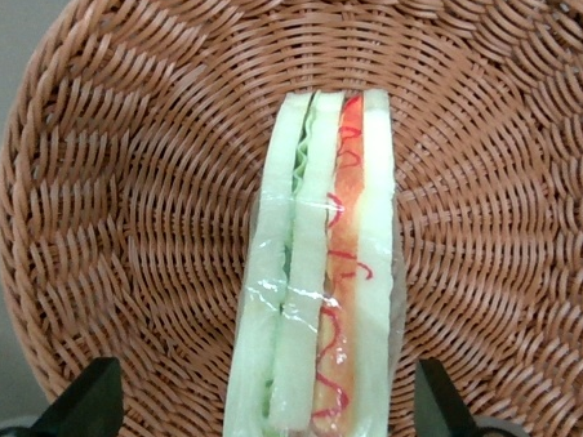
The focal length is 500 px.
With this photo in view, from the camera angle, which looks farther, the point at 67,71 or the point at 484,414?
the point at 484,414

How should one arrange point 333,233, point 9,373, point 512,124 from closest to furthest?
point 333,233 → point 512,124 → point 9,373

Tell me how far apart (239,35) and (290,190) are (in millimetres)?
95

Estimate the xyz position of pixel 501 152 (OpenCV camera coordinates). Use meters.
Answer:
(0.098, -0.031, 0.230)

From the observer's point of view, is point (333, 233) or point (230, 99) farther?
point (230, 99)

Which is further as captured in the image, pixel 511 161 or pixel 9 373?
pixel 9 373

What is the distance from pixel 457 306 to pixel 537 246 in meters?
0.05

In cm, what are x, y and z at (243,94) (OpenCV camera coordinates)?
(-2.3, -5.9, 23.8)

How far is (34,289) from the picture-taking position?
0.747 feet

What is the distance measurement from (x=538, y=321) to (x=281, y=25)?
0.19 meters

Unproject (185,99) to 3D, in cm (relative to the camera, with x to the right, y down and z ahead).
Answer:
(-5.1, -5.7, 24.2)

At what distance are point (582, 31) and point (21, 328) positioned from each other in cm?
26.5

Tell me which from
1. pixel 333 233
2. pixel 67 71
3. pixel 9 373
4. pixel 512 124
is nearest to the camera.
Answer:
pixel 333 233

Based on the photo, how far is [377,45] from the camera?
227mm

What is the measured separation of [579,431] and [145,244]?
220 millimetres

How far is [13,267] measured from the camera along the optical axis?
22.5cm

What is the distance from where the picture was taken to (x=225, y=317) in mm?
259

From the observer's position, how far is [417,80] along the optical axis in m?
0.23

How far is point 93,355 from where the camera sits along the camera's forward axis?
0.24 metres

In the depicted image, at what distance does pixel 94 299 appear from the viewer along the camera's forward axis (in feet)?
0.82

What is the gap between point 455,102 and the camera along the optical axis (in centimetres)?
22.7

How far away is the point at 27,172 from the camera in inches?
8.36

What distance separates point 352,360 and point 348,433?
21 millimetres
